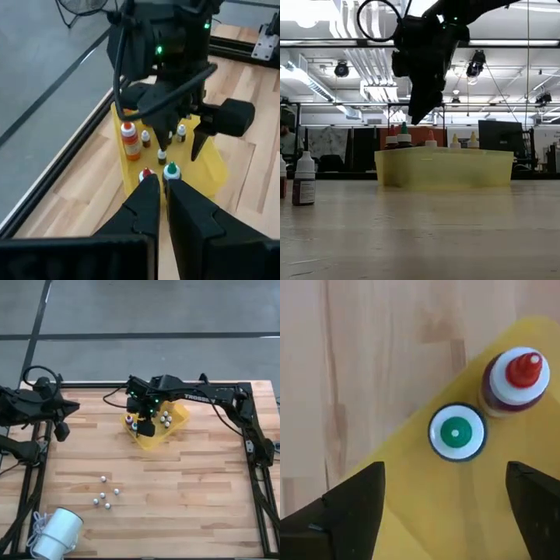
**fingertips to the green-capped bottle near [457, 433], forward component along the approach axis only?**
~2.9 cm

**Tell me the up/down offset of the green-capped bottle near [457, 433] relative to the end effector's line of sight in the wrist image.**
0.7 cm up

**State the lateral offset of the green-capped bottle near [457, 433] with respect to the gripper tips.**
0.5 cm to the right

